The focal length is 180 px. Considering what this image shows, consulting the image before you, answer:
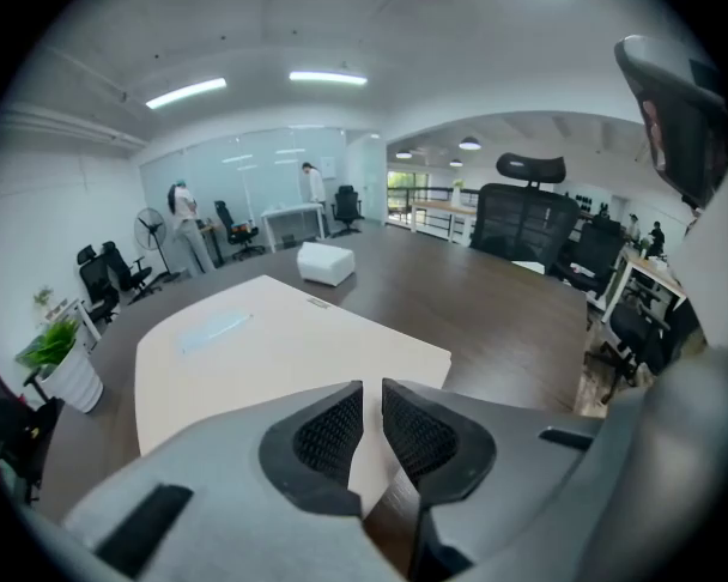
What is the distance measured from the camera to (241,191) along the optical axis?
9.649 feet

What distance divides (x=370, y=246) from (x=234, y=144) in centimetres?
409.5

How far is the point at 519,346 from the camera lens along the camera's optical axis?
0.658 ft

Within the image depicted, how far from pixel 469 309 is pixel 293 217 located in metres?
4.082

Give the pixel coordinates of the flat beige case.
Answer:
(247, 344)

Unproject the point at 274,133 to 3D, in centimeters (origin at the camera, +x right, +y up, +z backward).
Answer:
(-177.7, 311.4, -270.9)

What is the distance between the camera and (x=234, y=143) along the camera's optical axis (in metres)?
2.456

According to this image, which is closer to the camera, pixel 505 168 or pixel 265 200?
pixel 505 168

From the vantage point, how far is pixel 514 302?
0.288 meters

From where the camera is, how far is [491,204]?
0.812 m

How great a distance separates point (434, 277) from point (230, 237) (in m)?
3.681

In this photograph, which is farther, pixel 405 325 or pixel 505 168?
pixel 505 168

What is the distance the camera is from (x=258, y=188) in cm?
307.0

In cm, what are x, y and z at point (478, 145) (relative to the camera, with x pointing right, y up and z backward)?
(259.9, 334.6, -305.2)

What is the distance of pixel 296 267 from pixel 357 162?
522.5cm

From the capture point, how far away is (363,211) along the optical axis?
5252mm

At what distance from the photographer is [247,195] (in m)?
3.036

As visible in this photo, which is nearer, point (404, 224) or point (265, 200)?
point (265, 200)
